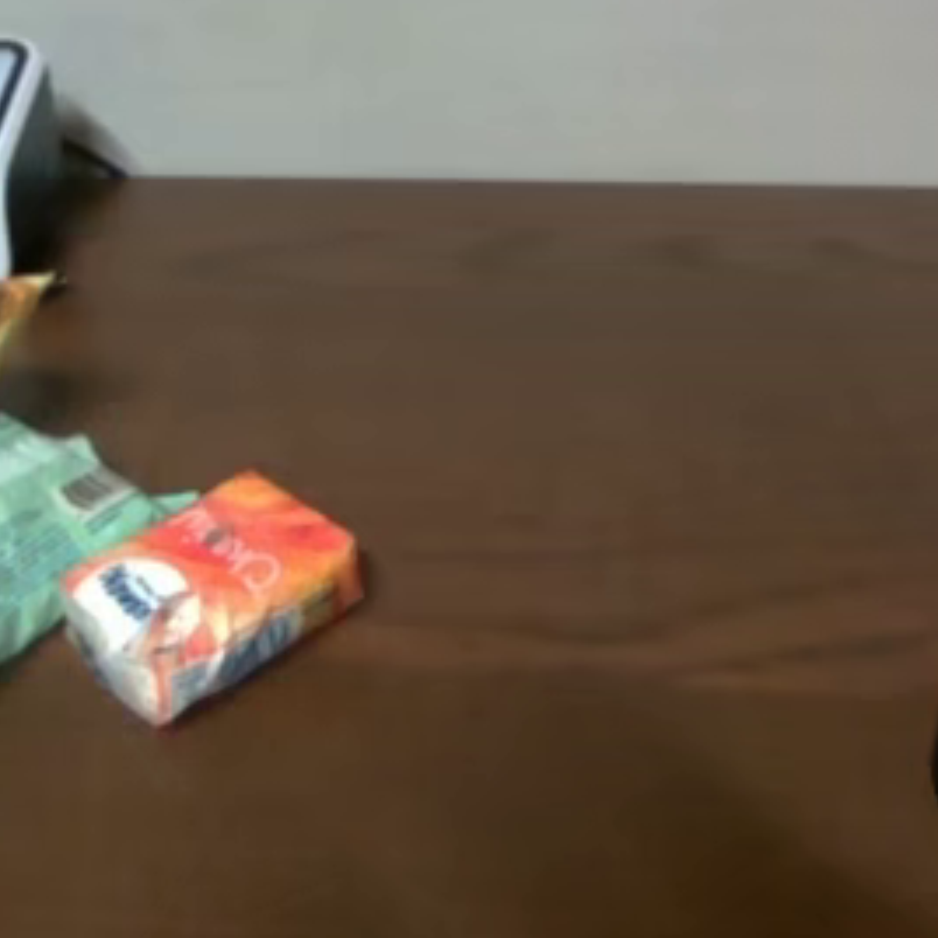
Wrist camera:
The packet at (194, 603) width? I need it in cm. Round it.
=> My estimate is 5 centimetres.
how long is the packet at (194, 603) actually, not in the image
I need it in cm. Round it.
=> Estimated 8 centimetres.
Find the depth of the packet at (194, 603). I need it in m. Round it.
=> I'd estimate 0.30 metres.
